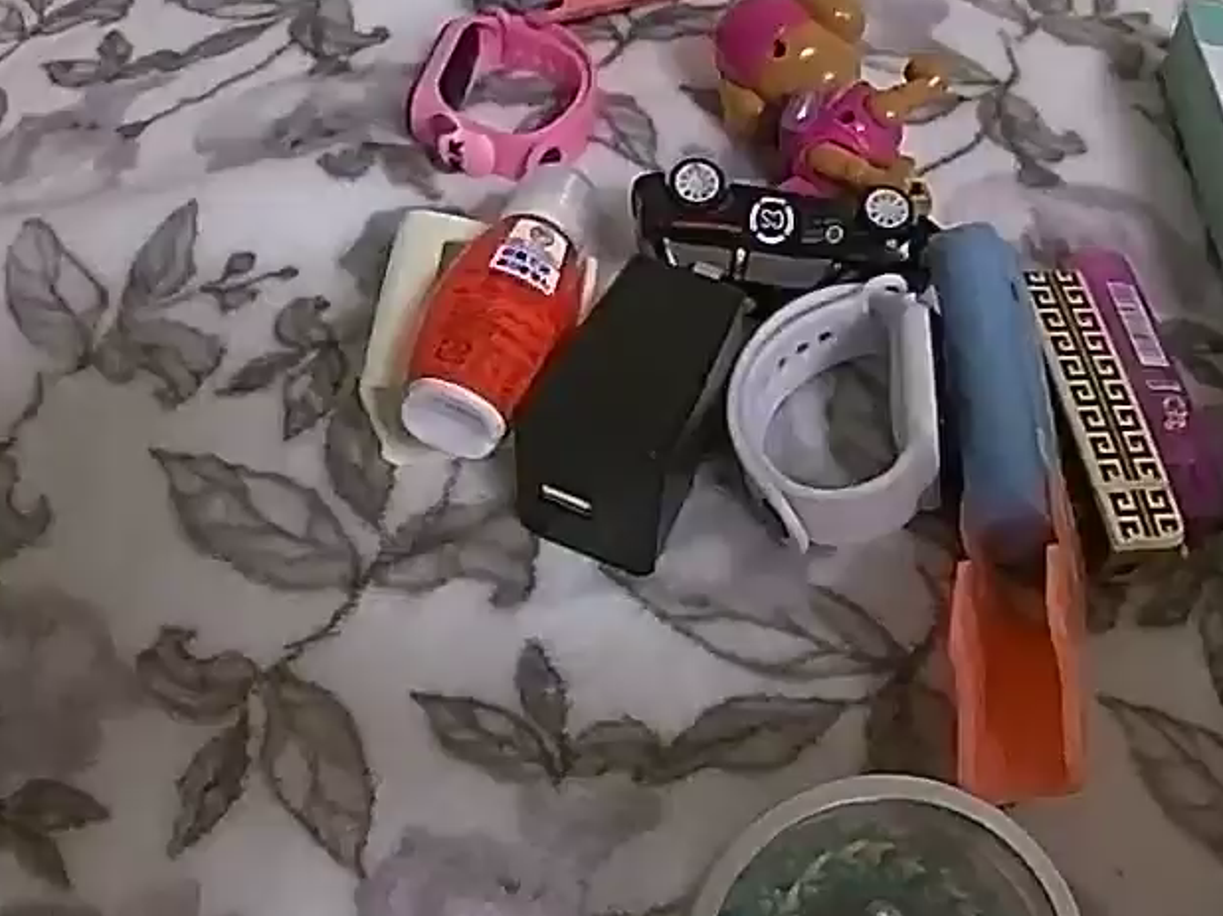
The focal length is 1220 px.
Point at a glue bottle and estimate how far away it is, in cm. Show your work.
Pixel: (511, 295)
Edge pixels: (444, 272), (557, 343)
Span in the image = sqrt((557 - 444)^2 + (343 - 272)^2) = 133 px
Physical span: about 2.7 cm
Depth = focal length * physical span / span in the image = 1220 * 2.7 / 133 = 24.8 cm
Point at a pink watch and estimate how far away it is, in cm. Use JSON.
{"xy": [479, 44], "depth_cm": 33.0}
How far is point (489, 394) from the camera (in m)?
0.225
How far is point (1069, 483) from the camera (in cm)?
24.7
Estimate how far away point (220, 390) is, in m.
0.284
